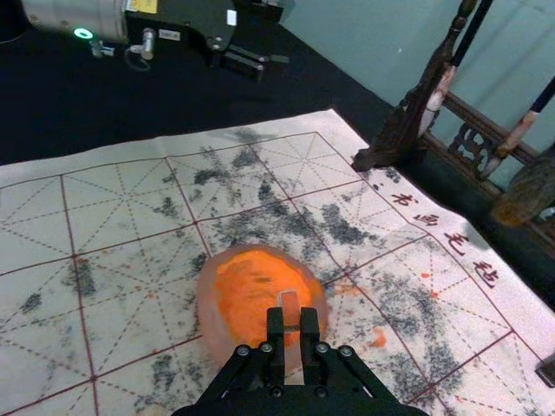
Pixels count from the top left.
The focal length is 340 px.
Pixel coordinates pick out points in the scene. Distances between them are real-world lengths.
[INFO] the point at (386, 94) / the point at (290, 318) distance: 47.1 centimeters.
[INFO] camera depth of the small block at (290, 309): 15.6 centimeters.
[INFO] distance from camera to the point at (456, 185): 39.8 centimeters.
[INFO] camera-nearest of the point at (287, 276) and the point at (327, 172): The point at (287, 276).
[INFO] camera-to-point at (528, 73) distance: 36.5 centimeters.
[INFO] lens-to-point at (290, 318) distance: 15.2 centimeters.
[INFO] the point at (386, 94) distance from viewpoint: 53.0 centimeters.
